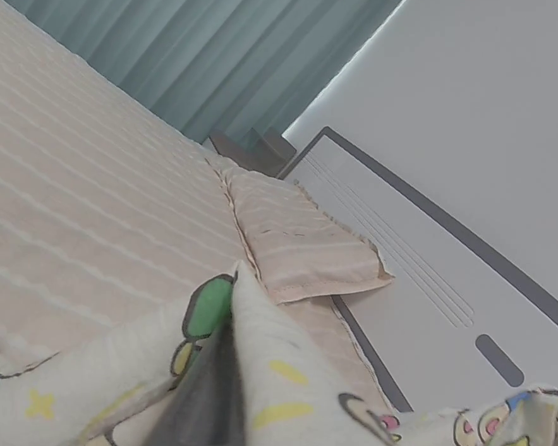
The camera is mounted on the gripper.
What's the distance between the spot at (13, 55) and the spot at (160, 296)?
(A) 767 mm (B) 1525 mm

A

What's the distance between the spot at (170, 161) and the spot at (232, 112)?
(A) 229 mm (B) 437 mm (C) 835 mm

C

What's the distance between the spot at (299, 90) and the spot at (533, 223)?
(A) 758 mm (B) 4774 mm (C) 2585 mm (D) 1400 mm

D

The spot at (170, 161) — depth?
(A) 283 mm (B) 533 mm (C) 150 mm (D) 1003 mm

D

